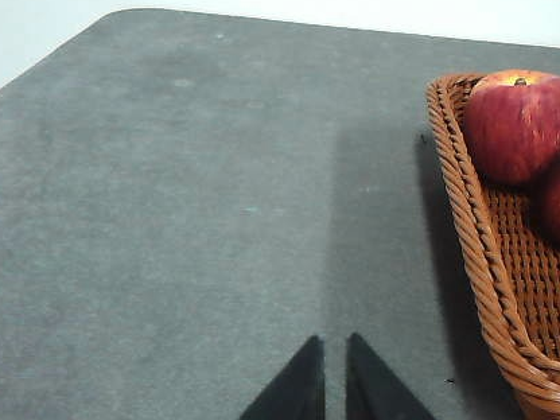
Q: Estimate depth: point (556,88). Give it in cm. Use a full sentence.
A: Seen from the camera, point (556,88) lies at a depth of 35.8 cm.
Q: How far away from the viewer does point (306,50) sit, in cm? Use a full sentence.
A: The z-distance from the camera to point (306,50) is 64.7 cm.
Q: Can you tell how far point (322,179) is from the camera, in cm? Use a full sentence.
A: In camera coordinates, point (322,179) has a depth of 42.0 cm.
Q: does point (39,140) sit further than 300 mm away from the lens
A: yep
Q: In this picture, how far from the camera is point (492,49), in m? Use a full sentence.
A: From where the picture was taken, point (492,49) is about 0.680 m away.
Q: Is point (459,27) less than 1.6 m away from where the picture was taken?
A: yep
